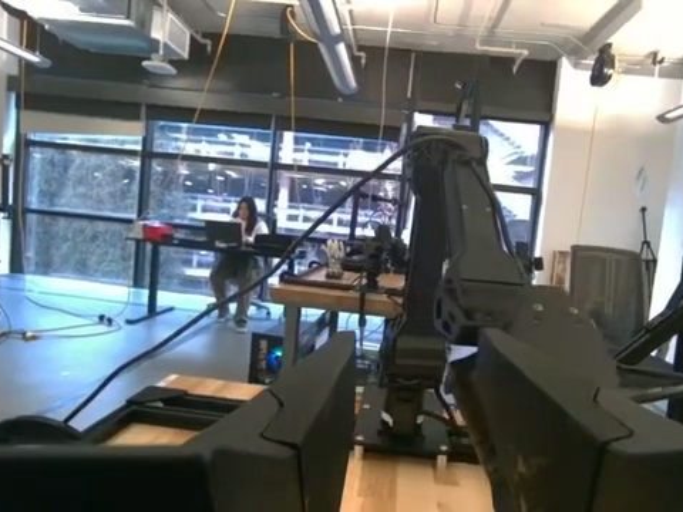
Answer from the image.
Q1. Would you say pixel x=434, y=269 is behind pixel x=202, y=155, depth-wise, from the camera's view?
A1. no

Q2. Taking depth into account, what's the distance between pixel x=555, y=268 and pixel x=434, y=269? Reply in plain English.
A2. 399 centimeters

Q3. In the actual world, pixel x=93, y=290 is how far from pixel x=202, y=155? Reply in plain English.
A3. My estimate is 181 centimeters.

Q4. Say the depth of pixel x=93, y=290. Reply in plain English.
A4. Looks like 495 centimeters.

